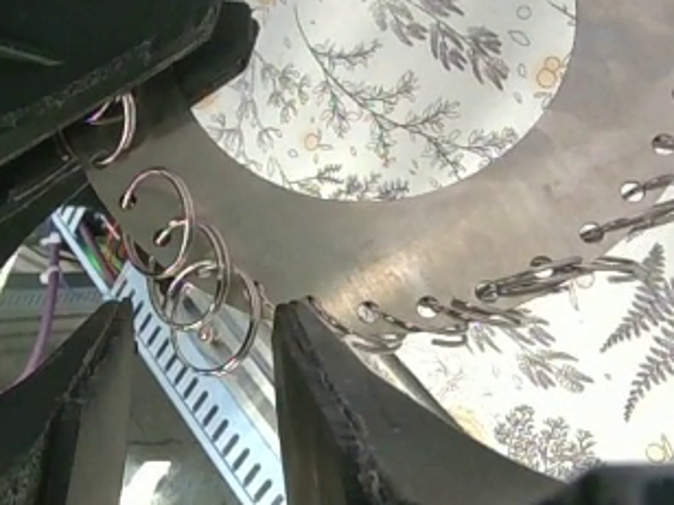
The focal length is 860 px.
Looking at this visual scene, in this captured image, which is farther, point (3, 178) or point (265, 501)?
point (265, 501)

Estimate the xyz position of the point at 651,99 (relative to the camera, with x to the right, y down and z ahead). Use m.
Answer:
(0.059, -0.029, 0.171)

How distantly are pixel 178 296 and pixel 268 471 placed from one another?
1.056 ft

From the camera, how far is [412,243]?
6.65 inches

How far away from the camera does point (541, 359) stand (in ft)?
1.27

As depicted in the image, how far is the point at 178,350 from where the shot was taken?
491mm

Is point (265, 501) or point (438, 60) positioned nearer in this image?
point (438, 60)

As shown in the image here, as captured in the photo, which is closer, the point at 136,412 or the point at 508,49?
the point at 508,49

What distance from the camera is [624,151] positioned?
169 mm

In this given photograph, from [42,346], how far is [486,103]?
36.1 cm

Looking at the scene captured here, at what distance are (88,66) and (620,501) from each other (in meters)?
0.15

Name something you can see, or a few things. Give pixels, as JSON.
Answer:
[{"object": "keyring", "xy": [640, 68]}]

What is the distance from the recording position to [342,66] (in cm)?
44.9

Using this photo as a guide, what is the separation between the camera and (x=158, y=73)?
18.0cm

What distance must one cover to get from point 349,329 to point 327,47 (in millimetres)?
312

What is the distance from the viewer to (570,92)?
173 millimetres

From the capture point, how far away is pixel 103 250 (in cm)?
56.7

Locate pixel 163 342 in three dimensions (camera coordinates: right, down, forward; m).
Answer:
(-0.109, 0.056, 0.526)
